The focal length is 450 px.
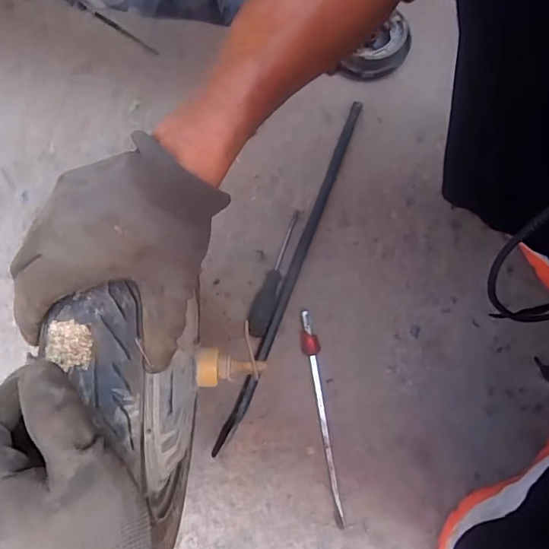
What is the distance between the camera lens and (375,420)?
60.2 centimetres

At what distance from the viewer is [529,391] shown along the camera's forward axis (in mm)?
623

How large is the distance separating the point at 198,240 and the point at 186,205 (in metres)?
0.02

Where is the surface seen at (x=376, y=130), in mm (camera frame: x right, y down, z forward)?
(157, -223, 699)

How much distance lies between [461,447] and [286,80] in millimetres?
522

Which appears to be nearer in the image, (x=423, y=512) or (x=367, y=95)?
(x=423, y=512)

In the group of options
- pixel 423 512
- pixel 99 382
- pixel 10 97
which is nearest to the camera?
pixel 99 382

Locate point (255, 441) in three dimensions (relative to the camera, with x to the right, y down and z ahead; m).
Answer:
(-0.025, 0.218, 0.592)

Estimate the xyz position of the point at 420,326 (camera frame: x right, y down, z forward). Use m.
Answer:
(0.204, 0.073, 0.631)

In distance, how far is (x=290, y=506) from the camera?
22.81 inches

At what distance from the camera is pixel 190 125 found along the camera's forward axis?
283mm

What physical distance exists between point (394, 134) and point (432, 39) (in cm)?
14.9

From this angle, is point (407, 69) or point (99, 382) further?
point (407, 69)

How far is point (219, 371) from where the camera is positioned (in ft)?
1.42

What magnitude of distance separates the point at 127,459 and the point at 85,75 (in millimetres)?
630

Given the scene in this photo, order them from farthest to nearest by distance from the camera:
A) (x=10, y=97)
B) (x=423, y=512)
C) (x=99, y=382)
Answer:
(x=10, y=97)
(x=423, y=512)
(x=99, y=382)

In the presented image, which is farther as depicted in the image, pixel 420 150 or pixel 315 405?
pixel 420 150

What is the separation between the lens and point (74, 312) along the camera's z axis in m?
0.27

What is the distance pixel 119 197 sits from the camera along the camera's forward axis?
26.4 cm

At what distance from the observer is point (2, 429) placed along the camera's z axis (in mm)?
236

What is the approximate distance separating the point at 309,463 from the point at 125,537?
1.348 feet

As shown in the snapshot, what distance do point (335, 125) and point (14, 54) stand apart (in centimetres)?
51.1

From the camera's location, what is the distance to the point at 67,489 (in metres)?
0.21
